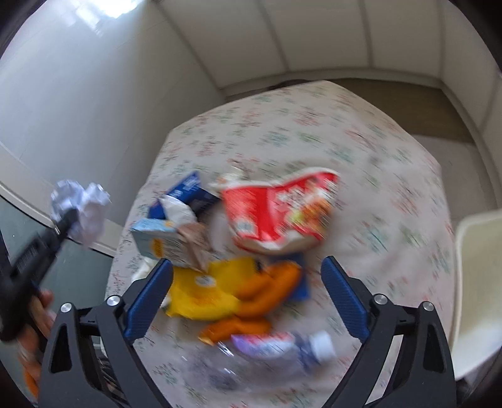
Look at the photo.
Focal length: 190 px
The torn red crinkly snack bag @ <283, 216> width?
Approximately 0.110m.
